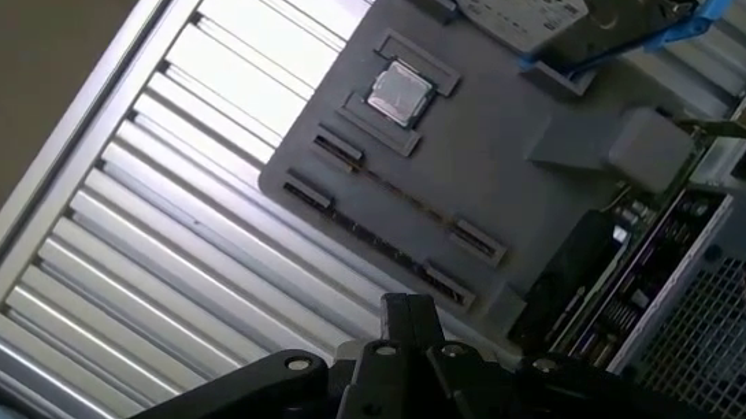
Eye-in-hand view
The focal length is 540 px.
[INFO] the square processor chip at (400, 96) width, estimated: 3.6 cm.
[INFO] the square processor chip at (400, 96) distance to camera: 34.6 cm.
